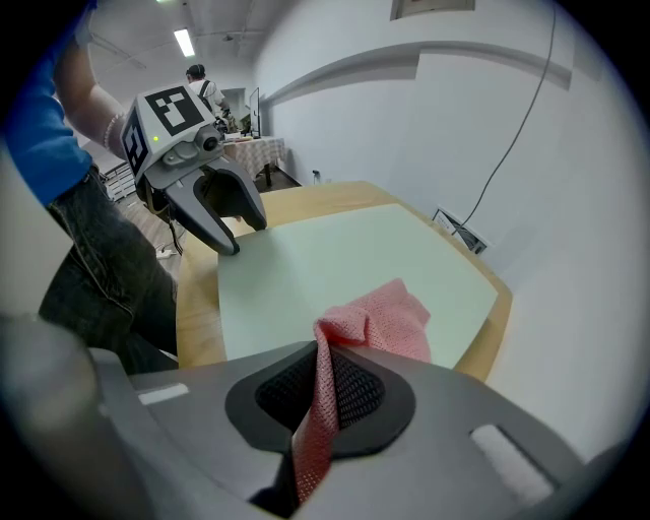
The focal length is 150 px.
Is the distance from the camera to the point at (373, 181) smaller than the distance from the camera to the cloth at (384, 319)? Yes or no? no
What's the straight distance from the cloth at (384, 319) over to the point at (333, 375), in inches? 2.5 inches
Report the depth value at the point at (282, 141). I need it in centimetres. 175.7 centimetres
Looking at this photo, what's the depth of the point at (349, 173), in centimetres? 116.2 centimetres
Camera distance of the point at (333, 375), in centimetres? 8.7 centimetres
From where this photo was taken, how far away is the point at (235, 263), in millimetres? 153 millimetres
